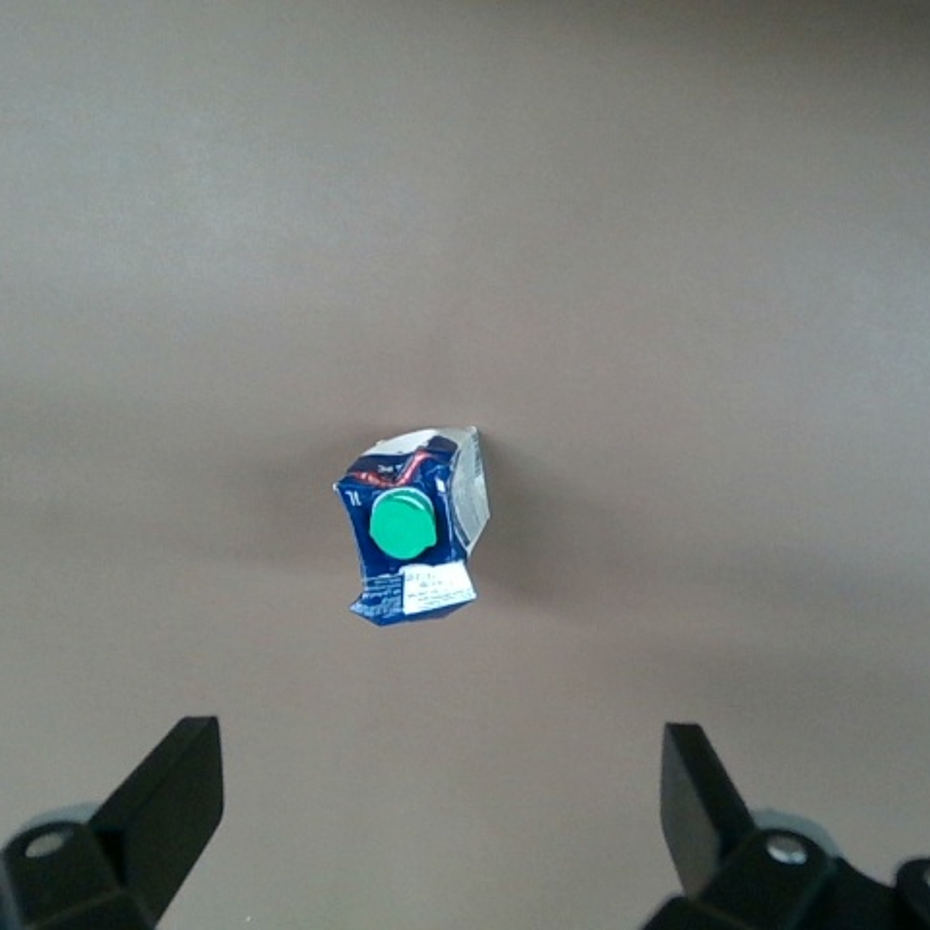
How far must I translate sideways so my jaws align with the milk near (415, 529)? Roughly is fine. left: 3 cm
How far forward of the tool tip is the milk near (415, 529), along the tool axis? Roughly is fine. about 20 cm
